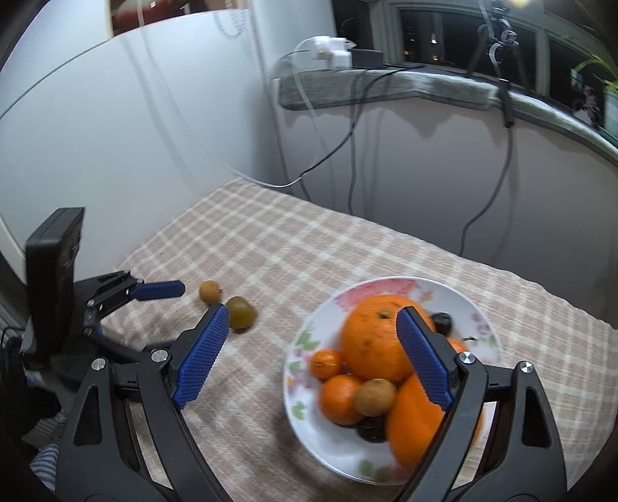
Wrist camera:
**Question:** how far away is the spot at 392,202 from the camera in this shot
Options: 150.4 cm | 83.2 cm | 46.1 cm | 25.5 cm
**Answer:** 46.1 cm

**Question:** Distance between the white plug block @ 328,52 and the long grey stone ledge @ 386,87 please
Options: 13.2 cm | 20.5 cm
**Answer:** 13.2 cm

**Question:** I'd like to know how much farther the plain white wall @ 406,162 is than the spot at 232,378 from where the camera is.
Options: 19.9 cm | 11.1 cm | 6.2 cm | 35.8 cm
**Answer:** 19.9 cm

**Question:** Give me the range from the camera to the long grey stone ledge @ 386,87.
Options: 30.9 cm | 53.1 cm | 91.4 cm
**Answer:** 30.9 cm

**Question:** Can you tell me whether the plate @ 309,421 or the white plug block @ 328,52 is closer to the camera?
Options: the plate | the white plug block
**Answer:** the plate

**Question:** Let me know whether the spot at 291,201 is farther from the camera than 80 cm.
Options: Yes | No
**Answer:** No

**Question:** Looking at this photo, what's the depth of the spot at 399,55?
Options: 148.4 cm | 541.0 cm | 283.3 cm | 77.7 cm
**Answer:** 77.7 cm

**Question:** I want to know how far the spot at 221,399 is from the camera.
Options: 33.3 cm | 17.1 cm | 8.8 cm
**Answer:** 17.1 cm

